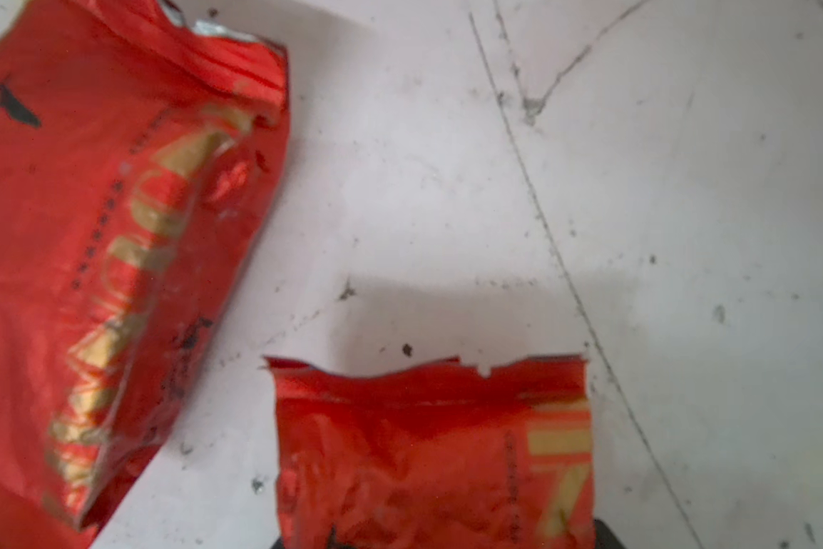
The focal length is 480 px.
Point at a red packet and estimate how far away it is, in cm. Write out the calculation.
Location: (433, 461)
Edges: (282, 536), (594, 534)
Apparent size = √((594 − 282)² + (536 − 534)²) = 312 px
Physical size ≈ 4.9 cm
Distance = focal length × physical size / apparent size = 480 × 4.9 / 312 = 7.5 cm
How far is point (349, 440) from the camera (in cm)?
7.6
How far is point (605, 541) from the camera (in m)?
0.084
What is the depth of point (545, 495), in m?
0.074
